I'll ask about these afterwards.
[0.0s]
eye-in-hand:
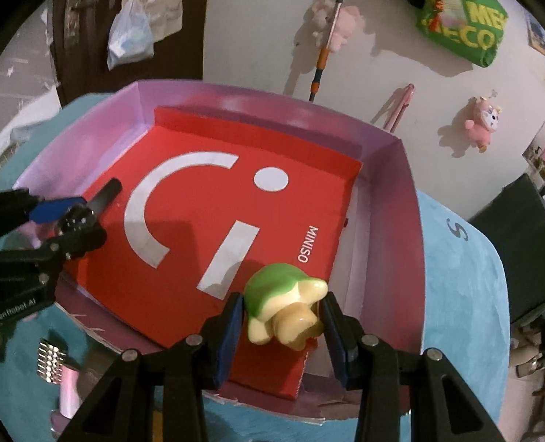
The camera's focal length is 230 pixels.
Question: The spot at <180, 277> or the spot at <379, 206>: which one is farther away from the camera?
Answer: spot at <379, 206>

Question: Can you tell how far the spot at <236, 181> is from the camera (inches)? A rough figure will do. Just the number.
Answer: 8

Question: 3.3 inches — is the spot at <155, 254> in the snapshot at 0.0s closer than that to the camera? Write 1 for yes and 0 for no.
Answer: 0

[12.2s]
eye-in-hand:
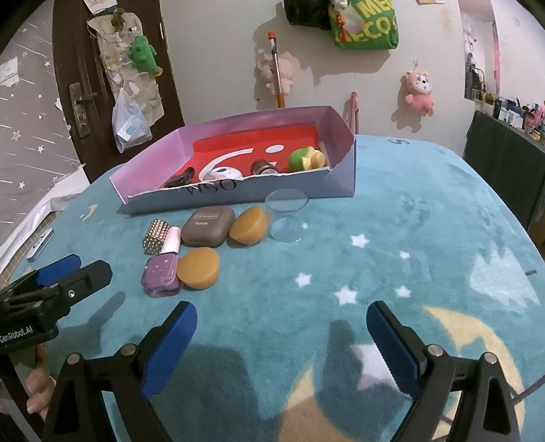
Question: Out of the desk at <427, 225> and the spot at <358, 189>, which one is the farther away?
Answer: spot at <358, 189>

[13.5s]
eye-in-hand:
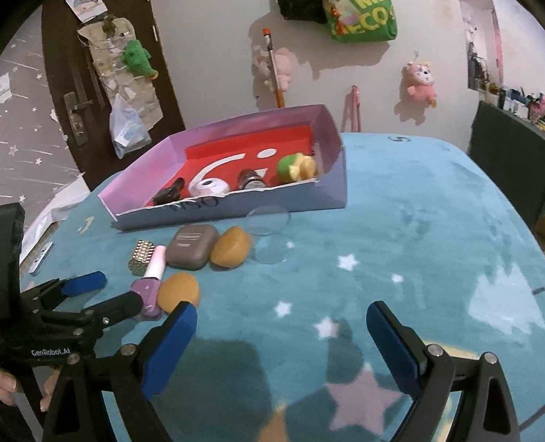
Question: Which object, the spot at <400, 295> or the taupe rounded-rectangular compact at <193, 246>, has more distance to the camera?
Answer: taupe rounded-rectangular compact at <193, 246>

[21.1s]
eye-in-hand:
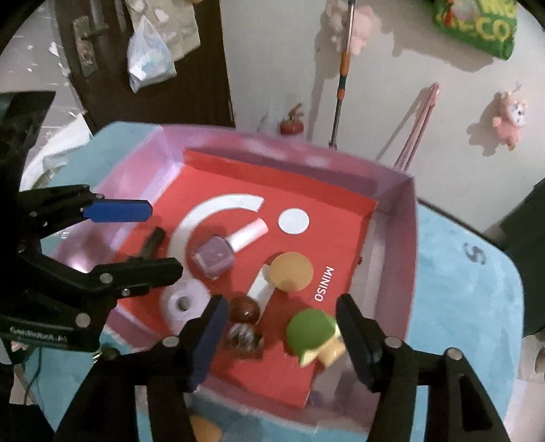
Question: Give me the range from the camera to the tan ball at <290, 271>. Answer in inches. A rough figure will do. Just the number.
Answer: 7

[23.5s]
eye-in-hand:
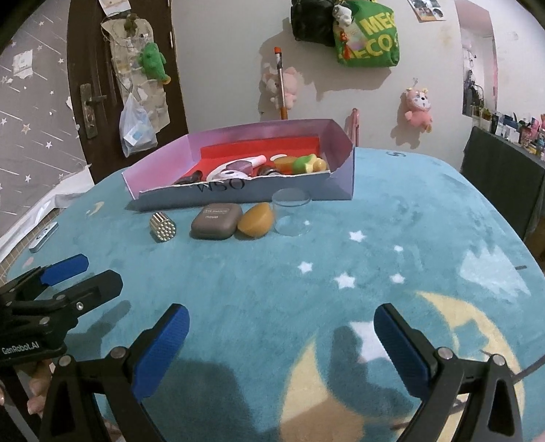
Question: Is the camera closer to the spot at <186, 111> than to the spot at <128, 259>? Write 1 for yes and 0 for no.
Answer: 0

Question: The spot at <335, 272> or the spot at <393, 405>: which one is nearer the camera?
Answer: spot at <393, 405>

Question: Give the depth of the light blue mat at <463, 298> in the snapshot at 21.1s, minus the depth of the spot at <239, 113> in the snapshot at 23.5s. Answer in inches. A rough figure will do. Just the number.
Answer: -43

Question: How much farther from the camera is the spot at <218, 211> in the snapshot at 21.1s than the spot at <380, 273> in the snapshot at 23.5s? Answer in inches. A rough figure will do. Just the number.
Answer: 4

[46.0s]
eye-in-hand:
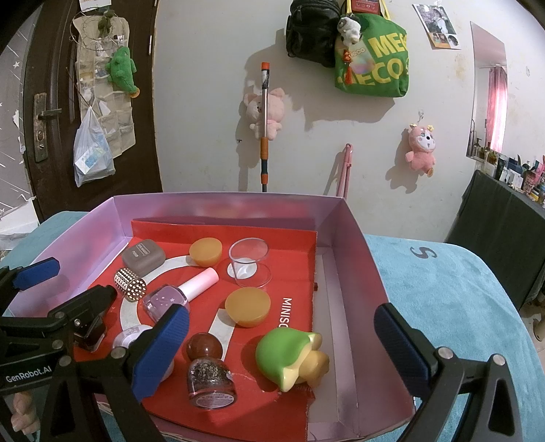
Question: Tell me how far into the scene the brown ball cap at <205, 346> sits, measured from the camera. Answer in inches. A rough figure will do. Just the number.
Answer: 5

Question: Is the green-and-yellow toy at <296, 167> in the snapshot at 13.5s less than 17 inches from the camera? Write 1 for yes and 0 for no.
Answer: 1

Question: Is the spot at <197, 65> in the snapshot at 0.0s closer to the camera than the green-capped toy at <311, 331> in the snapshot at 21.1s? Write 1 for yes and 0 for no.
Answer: 0

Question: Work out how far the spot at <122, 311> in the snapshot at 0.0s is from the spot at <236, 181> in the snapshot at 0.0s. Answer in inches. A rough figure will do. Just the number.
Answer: 6

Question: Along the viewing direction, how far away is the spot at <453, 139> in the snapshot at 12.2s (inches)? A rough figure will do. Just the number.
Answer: 38

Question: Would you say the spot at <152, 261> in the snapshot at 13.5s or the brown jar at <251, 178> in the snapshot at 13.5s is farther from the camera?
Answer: brown jar at <251, 178> in the snapshot at 13.5s

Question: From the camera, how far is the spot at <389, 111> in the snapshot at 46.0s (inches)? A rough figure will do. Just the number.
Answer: 34

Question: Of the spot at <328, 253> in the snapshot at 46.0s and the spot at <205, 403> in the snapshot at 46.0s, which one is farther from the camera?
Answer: spot at <328, 253> in the snapshot at 46.0s

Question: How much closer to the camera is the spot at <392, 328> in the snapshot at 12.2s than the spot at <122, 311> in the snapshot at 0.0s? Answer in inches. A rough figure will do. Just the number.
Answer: 2

